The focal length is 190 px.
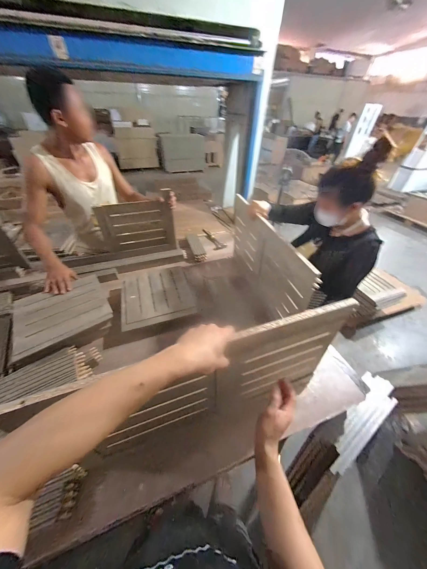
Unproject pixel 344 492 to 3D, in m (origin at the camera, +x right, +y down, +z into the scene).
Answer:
(0.728, 1.155, 1.082)

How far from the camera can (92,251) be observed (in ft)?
3.897

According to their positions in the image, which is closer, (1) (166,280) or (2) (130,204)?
(1) (166,280)

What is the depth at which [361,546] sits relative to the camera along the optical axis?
0.957m

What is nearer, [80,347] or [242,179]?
[80,347]

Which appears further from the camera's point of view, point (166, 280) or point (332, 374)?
point (166, 280)

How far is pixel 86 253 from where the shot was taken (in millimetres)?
1174

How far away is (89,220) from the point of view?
1.093 meters

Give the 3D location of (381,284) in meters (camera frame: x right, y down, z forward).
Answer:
(1.584, -0.004, 1.840)

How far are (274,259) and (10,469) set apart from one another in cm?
77.9

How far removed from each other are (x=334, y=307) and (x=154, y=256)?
112.4 centimetres

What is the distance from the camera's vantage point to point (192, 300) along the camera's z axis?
93.8 cm

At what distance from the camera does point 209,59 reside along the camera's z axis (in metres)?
1.917

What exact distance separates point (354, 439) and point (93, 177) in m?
1.664

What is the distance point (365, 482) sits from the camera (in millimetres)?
1179

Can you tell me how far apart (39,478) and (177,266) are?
3.228 ft

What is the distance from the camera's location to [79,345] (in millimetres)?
752

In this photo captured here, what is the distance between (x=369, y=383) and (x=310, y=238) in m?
0.676

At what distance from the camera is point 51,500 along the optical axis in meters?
0.438

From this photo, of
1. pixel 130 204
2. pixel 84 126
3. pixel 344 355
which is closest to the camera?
pixel 84 126

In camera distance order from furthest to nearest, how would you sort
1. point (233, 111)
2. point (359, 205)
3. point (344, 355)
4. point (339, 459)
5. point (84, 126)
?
point (233, 111) → point (344, 355) → point (84, 126) → point (359, 205) → point (339, 459)

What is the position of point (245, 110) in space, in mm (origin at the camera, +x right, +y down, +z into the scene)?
(342, -1859, 2087)

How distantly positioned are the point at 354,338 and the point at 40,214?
277.3cm
